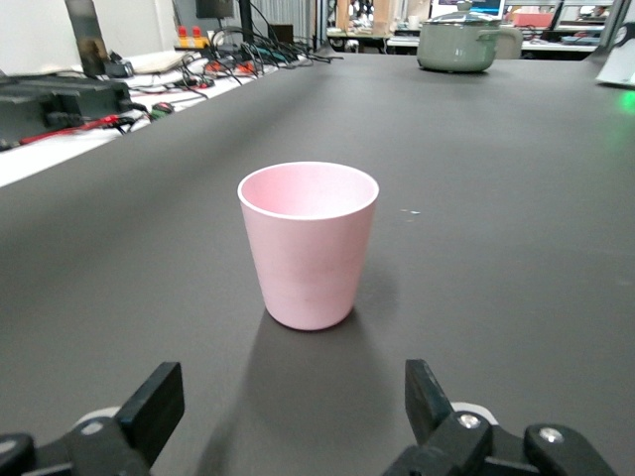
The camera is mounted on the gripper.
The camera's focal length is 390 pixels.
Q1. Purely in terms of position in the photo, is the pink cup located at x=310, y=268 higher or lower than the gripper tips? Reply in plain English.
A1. In the photo, the pink cup located at x=310, y=268 appears higher than the gripper tips.

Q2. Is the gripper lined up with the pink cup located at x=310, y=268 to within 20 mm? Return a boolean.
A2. False

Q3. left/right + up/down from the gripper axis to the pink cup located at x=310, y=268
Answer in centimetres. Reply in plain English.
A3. To line the gripper up with the pink cup located at x=310, y=268 in its own frame, it should move 0.5 cm to the right and 4.6 cm up.

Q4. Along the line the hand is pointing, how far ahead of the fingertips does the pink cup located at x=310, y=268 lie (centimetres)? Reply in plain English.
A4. Depth-wise, along the approach, the pink cup located at x=310, y=268 lies in front of the fingers by 3.7 cm.

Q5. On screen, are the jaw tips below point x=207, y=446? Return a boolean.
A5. False.

